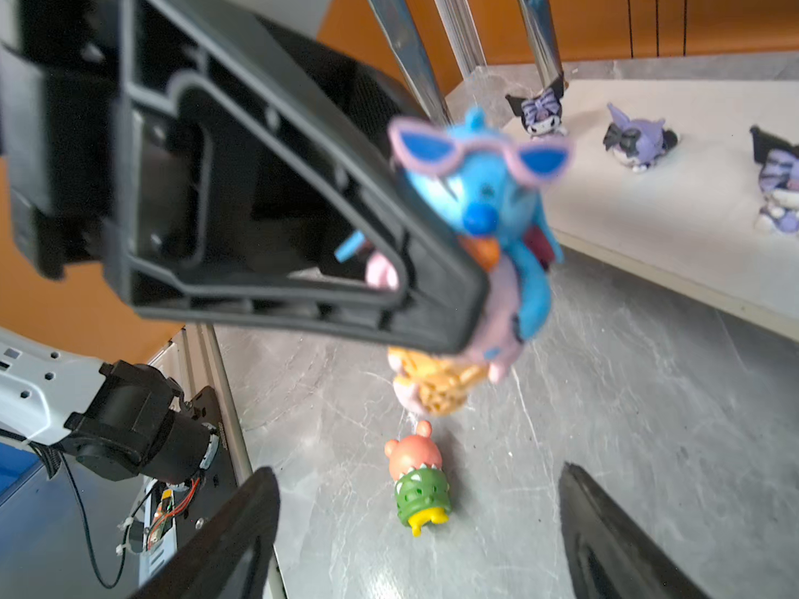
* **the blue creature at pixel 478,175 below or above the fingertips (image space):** above
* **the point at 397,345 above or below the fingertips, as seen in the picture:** above
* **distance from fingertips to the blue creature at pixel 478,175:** 7.5 cm
